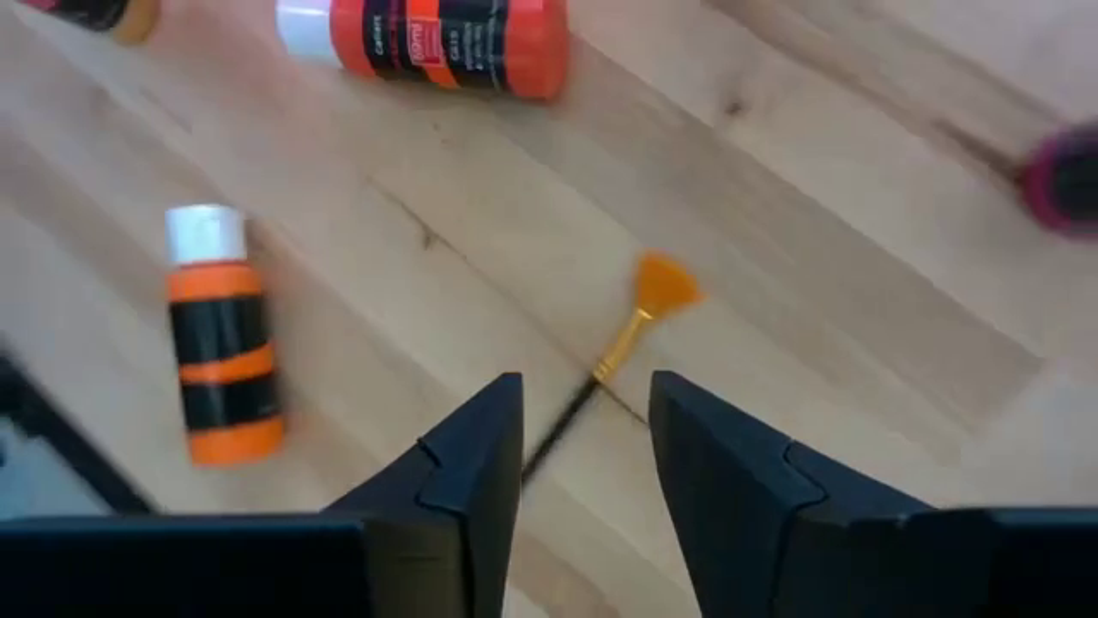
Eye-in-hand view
Prompt: Someone sees this photo directly on a screen. Which half, left or right, should they look at to find the orange bottle seen at column 215, row 285?
Response: left

Prompt: If this shot were displayed mirrored, like a selfie preview, is the orange-tipped brush seen at column 669, row 290 on the right or left of the orange bottle seen at column 215, row 285?
Response: left

